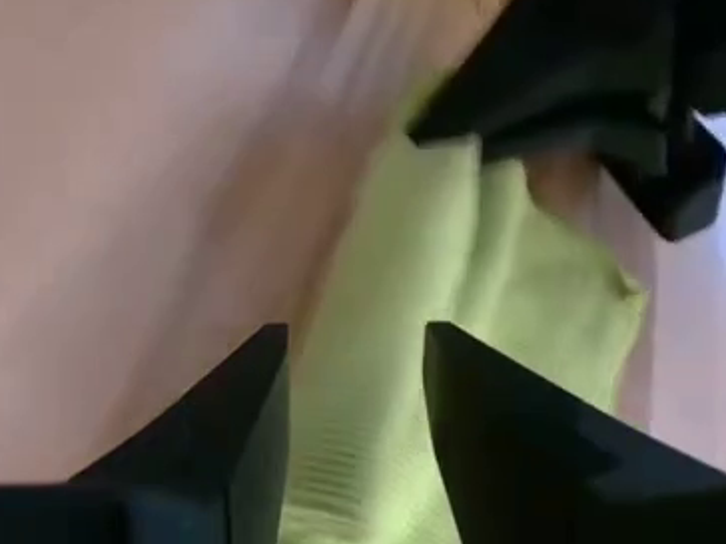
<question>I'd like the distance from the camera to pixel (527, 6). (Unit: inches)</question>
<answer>~8.2 in</answer>
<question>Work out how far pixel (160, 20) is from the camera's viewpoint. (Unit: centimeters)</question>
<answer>~18.3 cm</answer>
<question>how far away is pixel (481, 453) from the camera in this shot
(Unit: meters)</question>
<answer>~0.083 m</answer>
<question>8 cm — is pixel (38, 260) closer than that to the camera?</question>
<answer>No</answer>
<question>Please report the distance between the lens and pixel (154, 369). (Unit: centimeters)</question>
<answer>~15.2 cm</answer>
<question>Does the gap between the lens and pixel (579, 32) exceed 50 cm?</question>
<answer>No</answer>
